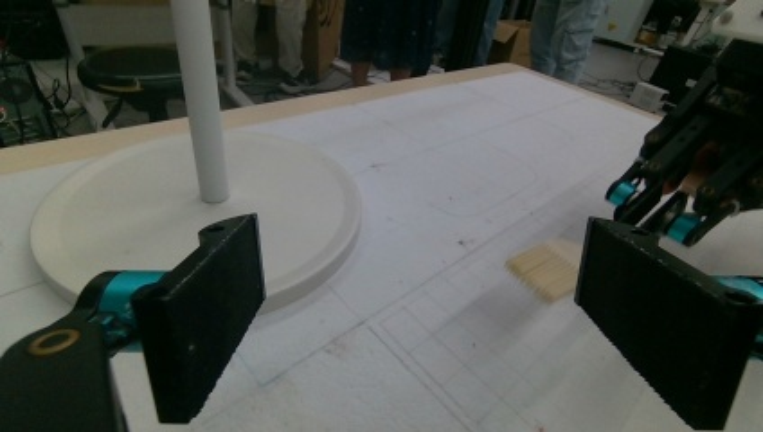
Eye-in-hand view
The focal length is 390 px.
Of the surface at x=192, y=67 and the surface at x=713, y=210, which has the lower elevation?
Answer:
The surface at x=713, y=210
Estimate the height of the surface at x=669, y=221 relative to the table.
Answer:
6.3cm
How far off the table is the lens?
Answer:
18.1cm
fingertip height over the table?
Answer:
10.9cm
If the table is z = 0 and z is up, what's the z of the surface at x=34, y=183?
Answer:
0.0cm
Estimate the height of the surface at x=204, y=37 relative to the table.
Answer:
11.9cm
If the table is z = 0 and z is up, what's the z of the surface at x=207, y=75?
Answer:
9.8cm
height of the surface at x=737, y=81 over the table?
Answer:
13.4cm
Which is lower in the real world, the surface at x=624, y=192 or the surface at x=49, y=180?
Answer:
The surface at x=49, y=180
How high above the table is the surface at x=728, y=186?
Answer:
9.1cm
